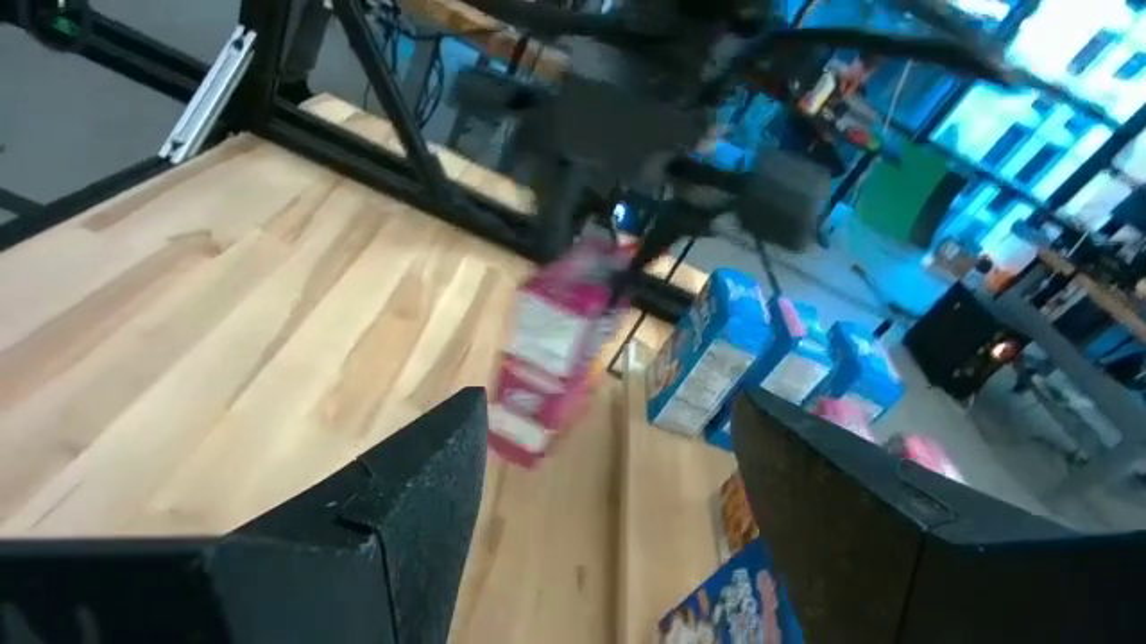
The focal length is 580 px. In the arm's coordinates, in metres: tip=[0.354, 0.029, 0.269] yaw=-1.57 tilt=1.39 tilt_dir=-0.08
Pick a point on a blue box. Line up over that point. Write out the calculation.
Blue box: pixel (713, 346)
Going straight down, the gripper lands: below the picture
Offset right in the picture ≈ 0.160 m
Offset up in the picture ≈ 0.273 m
Picture right, in the arm's axes = (cos(yaw), sin(yaw)) = (cos(-1.57), sin(-1.57)) = (0.001, -1.000)
Picture up, in the arm's axes = (-sin(yaw), cos(yaw)) = (1.000, 0.001)
Move = offset right * picture right + offset up * picture up = 0.160 * (0.001, -1.000) + 0.273 * (1.000, 0.001) = (0.273, -0.160) m
Target = tip + move = (0.354, 0.029) + (0.273, -0.160) = (0.627, -0.131) m
Length of the move = sqrt(0.273^2 + (-0.160)^2) = 0.316 m
Lined up to begin with (within 0.02 m)? 0.316 >= 0.02, so no
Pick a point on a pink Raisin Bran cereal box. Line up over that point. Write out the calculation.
Pink Raisin Bran cereal box: pixel (566, 319)
Going straight down, the gripper lands: below the picture
Offset right in the picture ≈ 0.023 m
Offset up in the picture ≈ 0.162 m
Picture right, in the arm's axes = (cos(yaw), sin(yaw)) = (cos(-1.57), sin(-1.57)) = (0.001, -1.000)
Picture up, in the arm's axes = (-sin(yaw), cos(yaw)) = (1.000, 0.001)
Move = offset right * picture right + offset up * picture up = 0.023 * (0.001, -1.000) + 0.162 * (1.000, 0.001) = (0.162, -0.023) m
Target = tip + move = (0.354, 0.029) + (0.162, -0.023) = (0.516, 0.006) m
Length of the move = sqrt(0.162^2 + (-0.023)^2) = 0.164 m
Lined up to begin with (within 0.02 m)? 0.164 >= 0.02, so no
